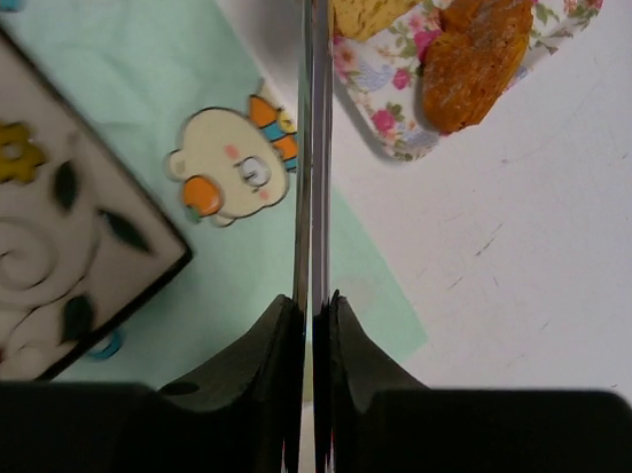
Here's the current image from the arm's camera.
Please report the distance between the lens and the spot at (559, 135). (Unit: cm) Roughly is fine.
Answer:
36 centimeters
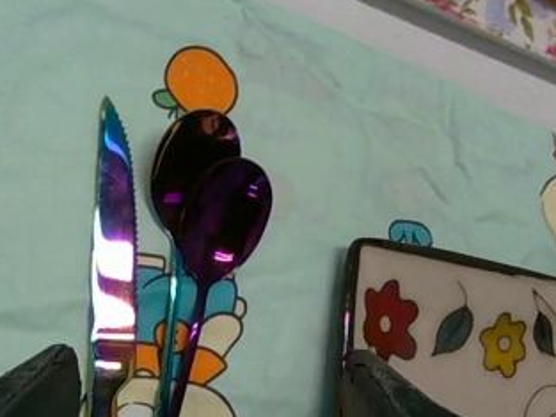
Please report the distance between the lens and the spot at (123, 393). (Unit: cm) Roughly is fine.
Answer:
28 centimeters
